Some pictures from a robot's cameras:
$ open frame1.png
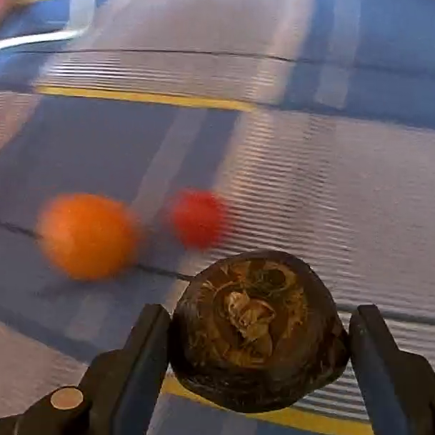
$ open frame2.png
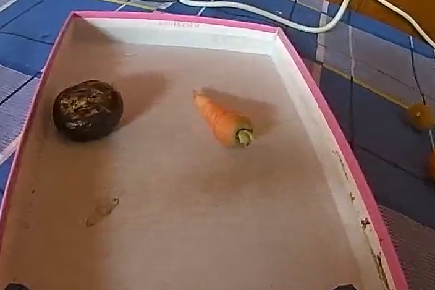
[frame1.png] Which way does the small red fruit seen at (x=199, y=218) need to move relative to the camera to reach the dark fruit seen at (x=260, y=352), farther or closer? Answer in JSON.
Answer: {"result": "closer"}
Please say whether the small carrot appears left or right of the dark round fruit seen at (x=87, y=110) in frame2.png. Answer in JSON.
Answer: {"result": "right"}
